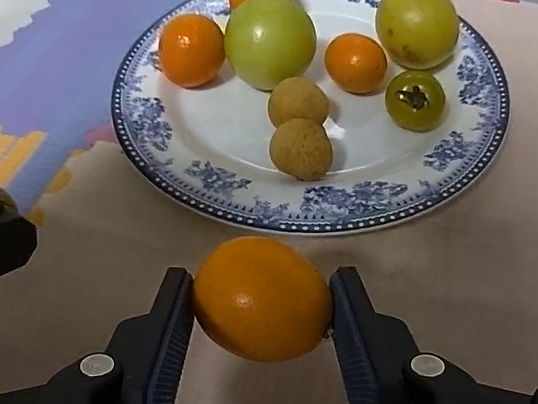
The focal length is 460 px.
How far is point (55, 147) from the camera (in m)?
0.237
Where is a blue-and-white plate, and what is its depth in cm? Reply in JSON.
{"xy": [199, 144], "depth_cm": 21.8}
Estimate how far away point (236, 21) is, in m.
0.226
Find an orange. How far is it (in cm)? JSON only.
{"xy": [260, 300], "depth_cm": 10.2}
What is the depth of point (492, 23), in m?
0.271
